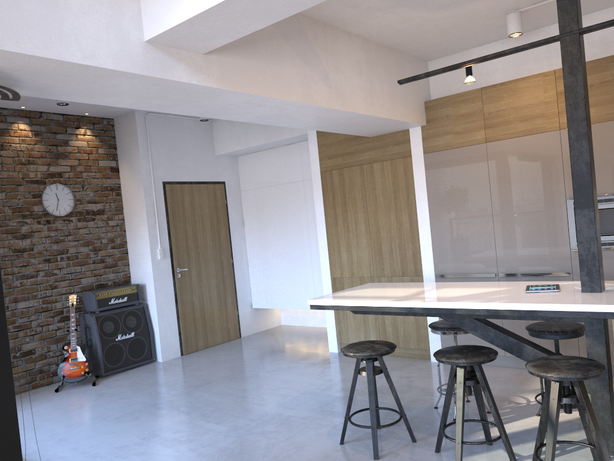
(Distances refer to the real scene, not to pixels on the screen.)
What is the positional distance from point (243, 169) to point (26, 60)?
506 cm

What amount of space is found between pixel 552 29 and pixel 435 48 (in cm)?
94

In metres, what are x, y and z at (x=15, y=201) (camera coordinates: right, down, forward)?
(-3.04, -0.39, 5.54)

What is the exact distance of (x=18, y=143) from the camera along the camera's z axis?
18.4 feet

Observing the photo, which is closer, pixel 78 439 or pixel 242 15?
pixel 242 15

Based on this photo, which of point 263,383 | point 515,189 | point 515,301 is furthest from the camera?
point 263,383

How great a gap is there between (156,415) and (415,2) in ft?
12.2

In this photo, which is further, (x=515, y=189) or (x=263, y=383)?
(x=263, y=383)

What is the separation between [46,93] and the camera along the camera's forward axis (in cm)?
277

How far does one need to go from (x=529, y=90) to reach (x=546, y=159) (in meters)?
0.59

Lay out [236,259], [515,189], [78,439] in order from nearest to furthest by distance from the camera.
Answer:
[78,439] < [515,189] < [236,259]

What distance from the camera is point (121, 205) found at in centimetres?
648

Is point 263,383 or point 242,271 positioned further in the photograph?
point 242,271

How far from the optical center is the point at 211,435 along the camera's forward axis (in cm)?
382

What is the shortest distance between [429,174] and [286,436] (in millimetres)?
2701

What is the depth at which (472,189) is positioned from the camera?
475cm

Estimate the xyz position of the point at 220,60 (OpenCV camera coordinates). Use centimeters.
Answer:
(-49, -101, 302)

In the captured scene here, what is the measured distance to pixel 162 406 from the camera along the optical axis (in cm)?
461

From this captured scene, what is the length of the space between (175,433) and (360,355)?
1.65 m

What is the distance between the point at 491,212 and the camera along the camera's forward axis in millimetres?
4661

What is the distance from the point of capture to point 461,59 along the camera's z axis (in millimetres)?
4868

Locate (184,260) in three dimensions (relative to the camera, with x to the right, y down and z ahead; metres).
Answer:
(-1.52, 0.27, 6.57)

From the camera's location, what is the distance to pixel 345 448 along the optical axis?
3384 mm
